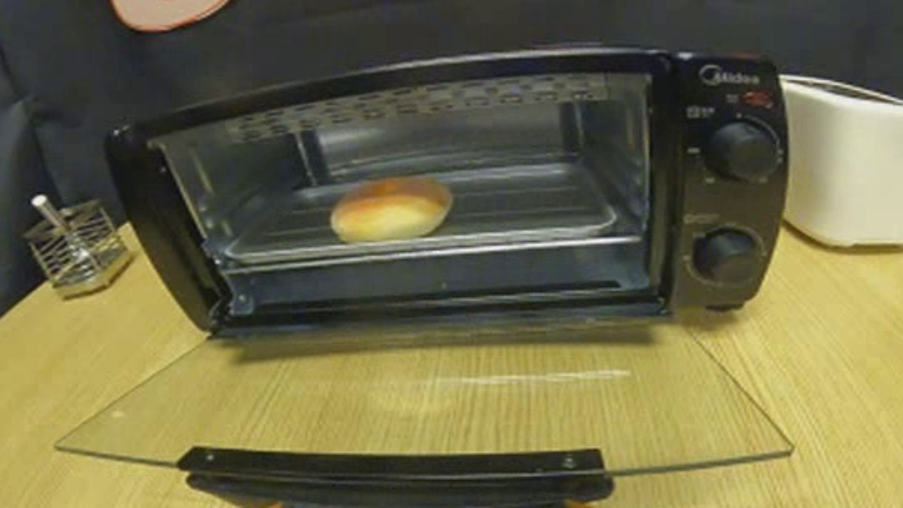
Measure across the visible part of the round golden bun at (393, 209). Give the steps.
True size ≈ 7.6 cm
Edges: (330, 213), (450, 206)
Size in the image = √((450 − 330)² + (213 − 206)²) = 120 px
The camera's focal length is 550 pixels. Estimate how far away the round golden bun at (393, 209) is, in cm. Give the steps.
Depth = focal length × true size ÷ size in the image = 550 × 7.6 ÷ 120 = 34.8 cm
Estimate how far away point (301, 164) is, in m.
0.49
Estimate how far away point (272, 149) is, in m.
0.44
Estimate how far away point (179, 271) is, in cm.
35.0
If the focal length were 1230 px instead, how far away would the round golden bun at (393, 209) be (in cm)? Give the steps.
Depth = focal length × true size ÷ size in the image = 1230 × 7.6 ÷ 120 = 77.9 cm
